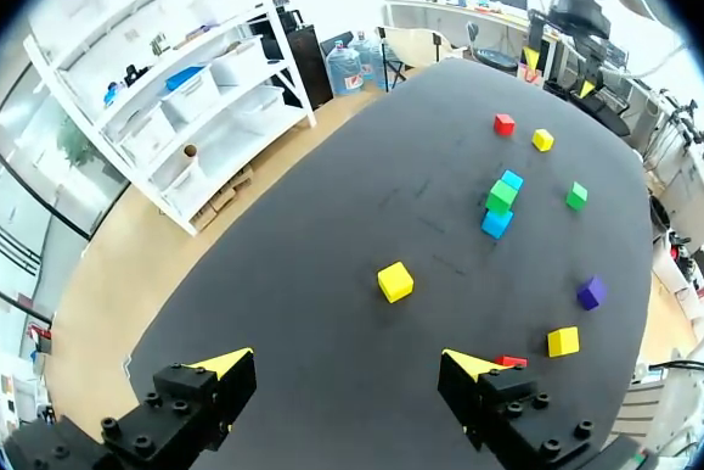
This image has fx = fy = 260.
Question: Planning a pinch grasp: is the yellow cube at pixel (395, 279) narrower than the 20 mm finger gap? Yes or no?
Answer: no

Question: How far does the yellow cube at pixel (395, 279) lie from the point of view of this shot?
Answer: 277 mm

